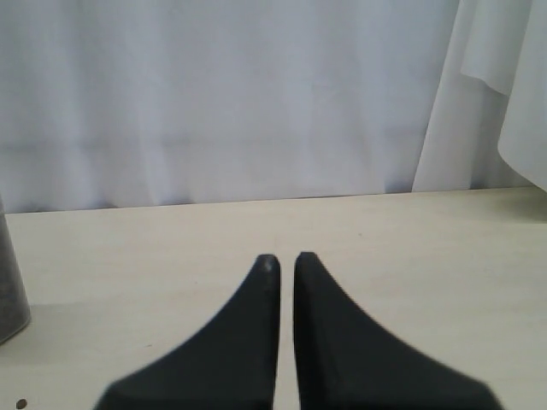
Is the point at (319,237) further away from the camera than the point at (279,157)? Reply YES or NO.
NO
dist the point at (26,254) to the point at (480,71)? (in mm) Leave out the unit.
708
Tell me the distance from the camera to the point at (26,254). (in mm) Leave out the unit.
583
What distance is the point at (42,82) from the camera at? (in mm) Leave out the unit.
638
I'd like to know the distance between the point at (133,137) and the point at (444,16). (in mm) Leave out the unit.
512
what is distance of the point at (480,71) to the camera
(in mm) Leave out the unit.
644
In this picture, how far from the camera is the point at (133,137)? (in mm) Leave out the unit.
680
